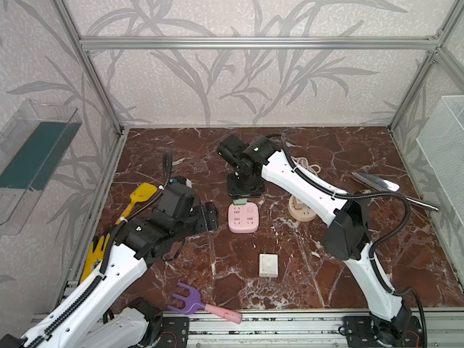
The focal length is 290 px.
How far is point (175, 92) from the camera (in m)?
1.153
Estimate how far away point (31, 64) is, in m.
0.780
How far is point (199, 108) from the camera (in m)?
1.218
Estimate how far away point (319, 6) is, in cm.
90.1
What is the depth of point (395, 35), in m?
0.975
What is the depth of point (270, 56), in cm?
103.8
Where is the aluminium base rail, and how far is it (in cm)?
(446, 333), 76.7 cm
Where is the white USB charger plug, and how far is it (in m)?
(268, 264), 0.844 m
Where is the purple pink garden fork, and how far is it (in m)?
(193, 305), 0.780 m
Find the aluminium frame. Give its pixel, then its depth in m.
(444, 330), 0.769 m
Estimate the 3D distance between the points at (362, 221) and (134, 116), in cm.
101.3
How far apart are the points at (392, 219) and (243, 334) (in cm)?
59.8
